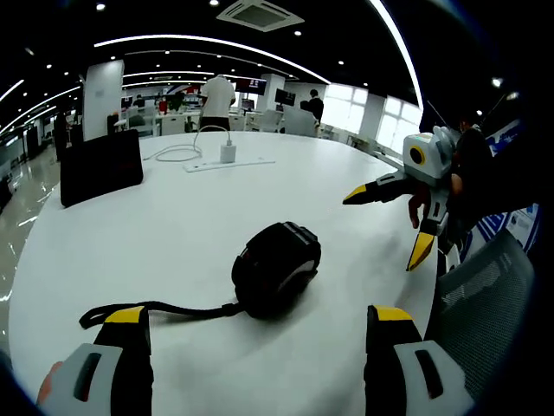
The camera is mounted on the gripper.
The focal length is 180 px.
farther item, the tape measure at (277, 268) vs pixel (270, 87): pixel (270, 87)
viewer distance to pixel (134, 120): 203 centimetres
camera range to pixel (301, 98): 601 centimetres
pixel (209, 198) depth from viewpoint: 34 centimetres
pixel (170, 171) or pixel (202, 121) in front: pixel (170, 171)
3D distance between pixel (170, 171) and the tape measure at (277, 268): 42 centimetres
real distance pixel (134, 120) to pixel (202, 121): 117 centimetres
camera-to-pixel (316, 77) distance: 479 centimetres
